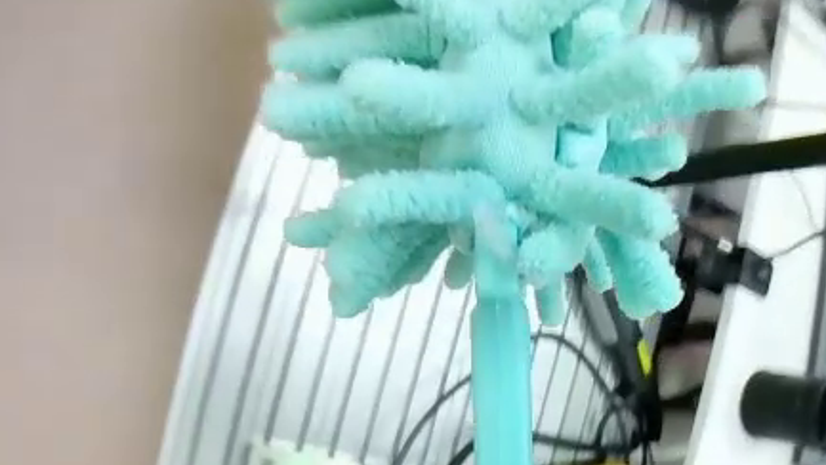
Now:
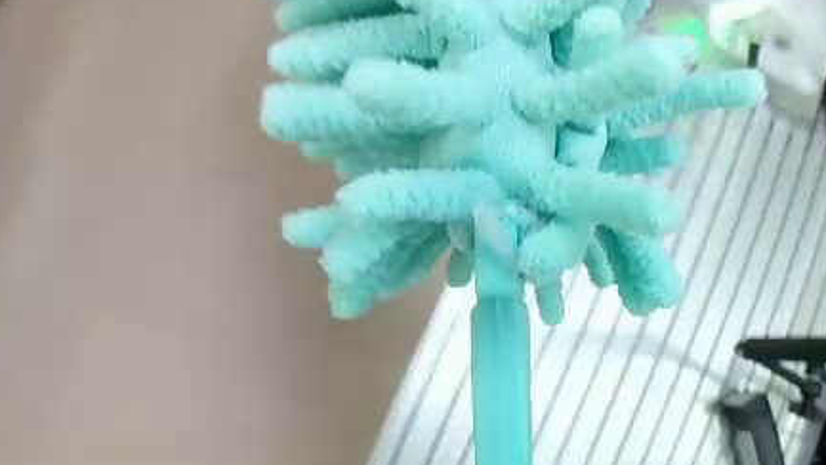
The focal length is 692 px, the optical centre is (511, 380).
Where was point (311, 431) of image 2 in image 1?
[113, 314]
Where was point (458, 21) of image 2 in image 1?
moved
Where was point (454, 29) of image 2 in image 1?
moved
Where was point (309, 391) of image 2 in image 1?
[106, 269]
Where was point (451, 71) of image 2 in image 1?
moved
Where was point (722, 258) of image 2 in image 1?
hidden
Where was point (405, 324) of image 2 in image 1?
[204, 181]
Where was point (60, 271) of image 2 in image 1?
out of view
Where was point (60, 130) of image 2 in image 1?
out of view
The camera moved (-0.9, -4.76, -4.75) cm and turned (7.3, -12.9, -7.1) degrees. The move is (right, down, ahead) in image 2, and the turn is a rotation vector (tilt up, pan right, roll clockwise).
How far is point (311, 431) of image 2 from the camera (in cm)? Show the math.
Match in image 1: (113, 314)
Lens distortion: too large to triangulate
Depth by eye ~ 45.0 cm
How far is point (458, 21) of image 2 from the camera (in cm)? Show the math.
Match in image 1: it moved, so can't triangulate
Depth by eye ~ 8.9 cm
